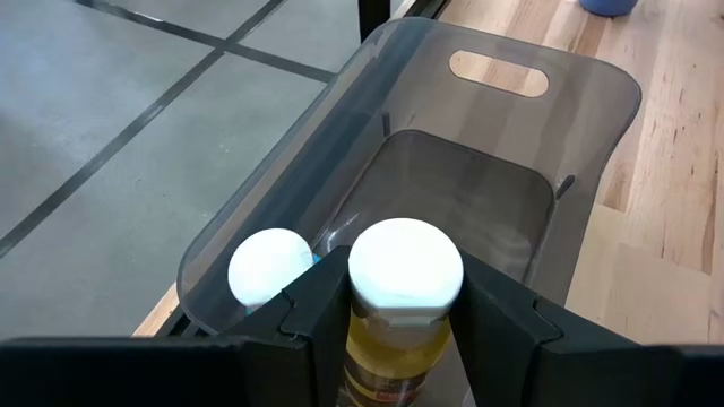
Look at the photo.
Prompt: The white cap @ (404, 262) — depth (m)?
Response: 0.086 m

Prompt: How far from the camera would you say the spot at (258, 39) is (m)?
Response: 1.821 m

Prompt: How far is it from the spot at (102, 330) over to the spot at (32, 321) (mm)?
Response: 236 mm

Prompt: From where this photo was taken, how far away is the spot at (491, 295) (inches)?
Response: 2.9 in

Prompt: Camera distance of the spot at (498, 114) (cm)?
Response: 27.7 cm

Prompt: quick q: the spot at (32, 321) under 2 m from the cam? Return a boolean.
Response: True

